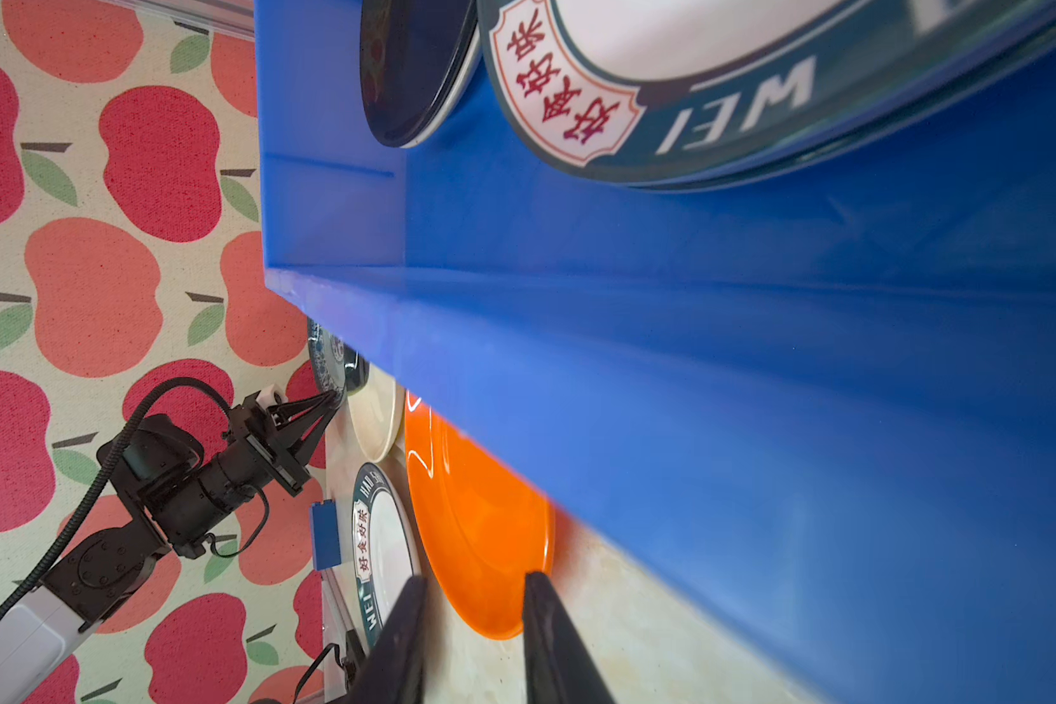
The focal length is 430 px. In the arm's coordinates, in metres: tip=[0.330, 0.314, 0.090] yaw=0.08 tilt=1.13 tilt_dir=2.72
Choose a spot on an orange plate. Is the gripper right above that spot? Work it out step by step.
Orange plate: pixel (486, 522)
Spot straight below the gripper: (679, 528)
Offset right in the picture ≈ -0.110 m
Offset up in the picture ≈ -0.035 m
Picture right, in the arm's axes = (cos(yaw), sin(yaw)) = (cos(0.08), sin(0.08)) = (0.997, 0.080)
Picture up, in the arm's axes = (-sin(yaw), cos(yaw)) = (-0.080, 0.997)
Move = offset right × picture right + offset up × picture up = -0.110 × (0.997, 0.080) + (-0.035) × (-0.080, 0.997) = (-0.107, -0.044) m
Target = tip + move = (0.330, 0.314) + (-0.107, -0.044) = (0.223, 0.270) m
Distance to move = √((-0.107)² + (-0.044)²) = 0.116 m
Lined up (within 0.02 m)? 0.116 ≥ 0.02, so no
